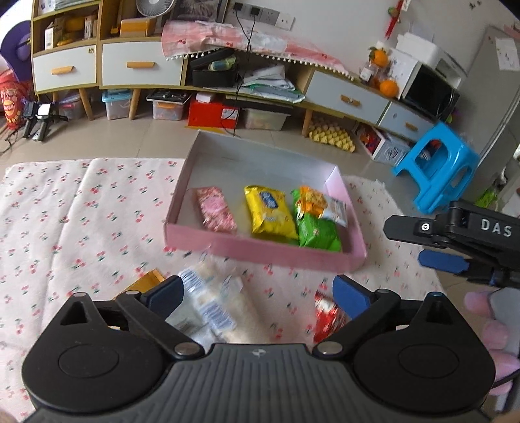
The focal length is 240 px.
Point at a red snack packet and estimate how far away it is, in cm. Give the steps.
Location: (217, 218)
Edges: (202, 214), (228, 207)
Size in the image = √((228 − 202)² + (214 − 207)²) = 27 px
True size ≈ 3.2 cm
Depth = focal length × true size / size in the image = 240 × 3.2 / 27 = 28.4 cm
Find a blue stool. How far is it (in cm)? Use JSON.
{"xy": [443, 176], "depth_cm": 95.3}
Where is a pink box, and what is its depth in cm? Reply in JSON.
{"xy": [230, 163], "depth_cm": 38.6}
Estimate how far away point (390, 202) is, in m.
0.445
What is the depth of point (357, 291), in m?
0.106
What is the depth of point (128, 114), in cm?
93.5
